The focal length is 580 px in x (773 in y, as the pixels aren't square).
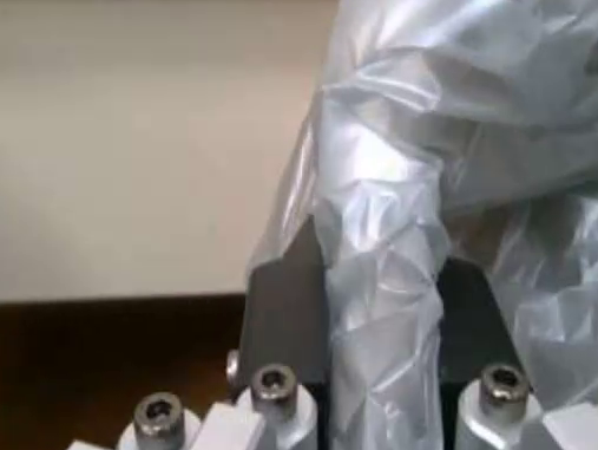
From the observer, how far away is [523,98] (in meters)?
0.125

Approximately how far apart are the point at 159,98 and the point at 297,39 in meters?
0.068

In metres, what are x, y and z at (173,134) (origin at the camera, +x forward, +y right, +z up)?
(0.280, -0.060, 0.033)

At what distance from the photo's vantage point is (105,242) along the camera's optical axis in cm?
29.8

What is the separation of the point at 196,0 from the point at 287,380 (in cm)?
18.9

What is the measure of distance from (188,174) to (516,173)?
18.6 cm

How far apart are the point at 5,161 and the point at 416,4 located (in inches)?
8.86

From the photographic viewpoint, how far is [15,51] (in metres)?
0.255

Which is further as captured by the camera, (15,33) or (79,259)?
(79,259)

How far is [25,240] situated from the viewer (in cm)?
29.3

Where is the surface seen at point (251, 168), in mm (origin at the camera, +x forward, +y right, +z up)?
(291, -24, 21)

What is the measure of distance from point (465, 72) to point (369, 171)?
2.5 centimetres

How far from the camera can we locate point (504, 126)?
0.128 meters

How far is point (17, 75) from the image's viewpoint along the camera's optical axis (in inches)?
10.22

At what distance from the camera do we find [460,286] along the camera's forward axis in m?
0.119

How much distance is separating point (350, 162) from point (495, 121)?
3.4 centimetres

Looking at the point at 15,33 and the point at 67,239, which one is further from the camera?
the point at 67,239

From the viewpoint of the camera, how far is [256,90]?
0.276 metres

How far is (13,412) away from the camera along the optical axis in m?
0.547

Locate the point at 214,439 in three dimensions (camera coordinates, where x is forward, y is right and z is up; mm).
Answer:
(82, -12, -23)
